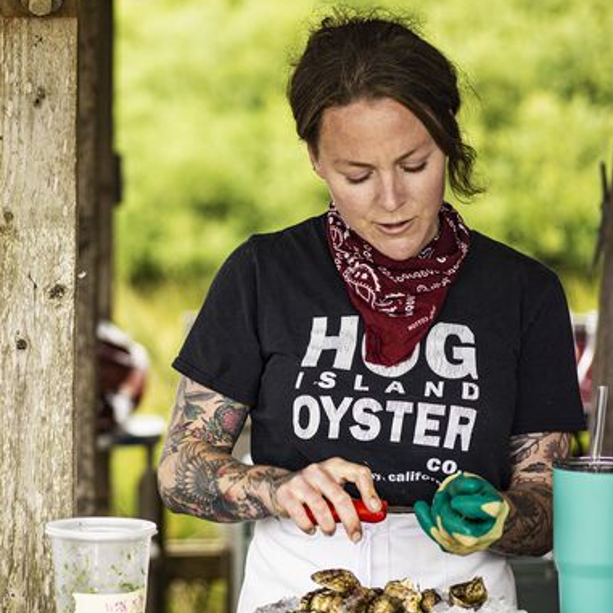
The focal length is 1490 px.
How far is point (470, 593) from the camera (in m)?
2.182
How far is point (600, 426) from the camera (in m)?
2.104
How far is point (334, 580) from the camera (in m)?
2.180
